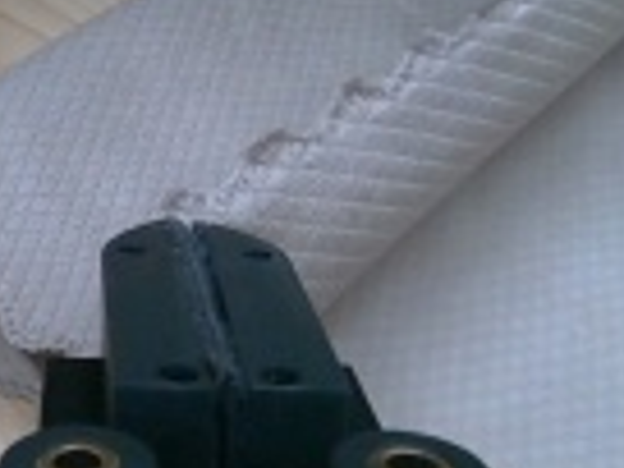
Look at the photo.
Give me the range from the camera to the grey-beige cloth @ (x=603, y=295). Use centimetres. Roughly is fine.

17 cm.

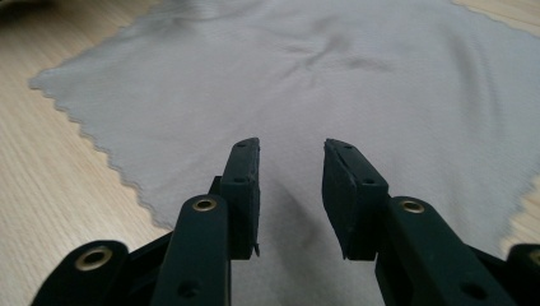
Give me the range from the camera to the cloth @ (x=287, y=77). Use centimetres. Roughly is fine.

17 cm.

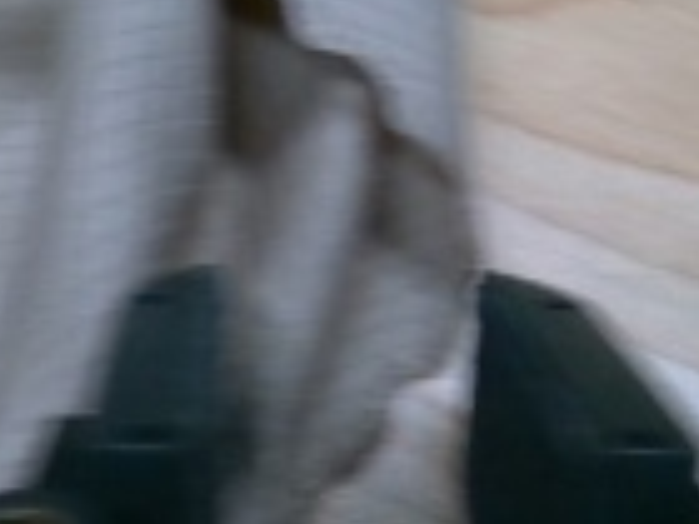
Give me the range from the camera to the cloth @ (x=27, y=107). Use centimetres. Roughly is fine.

11 cm.

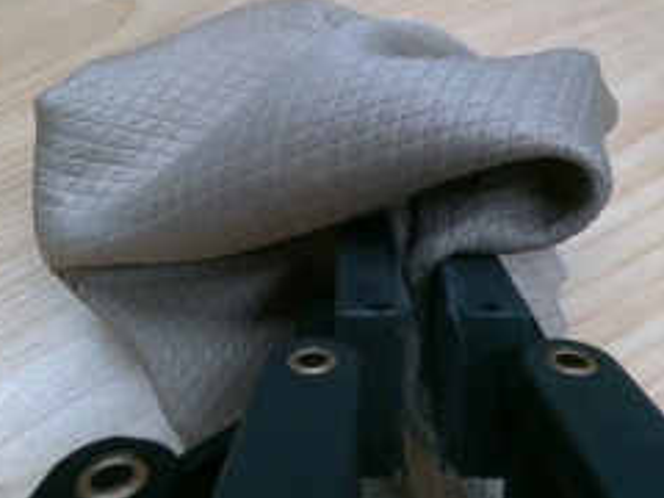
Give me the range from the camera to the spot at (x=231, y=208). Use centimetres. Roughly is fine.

9 cm.

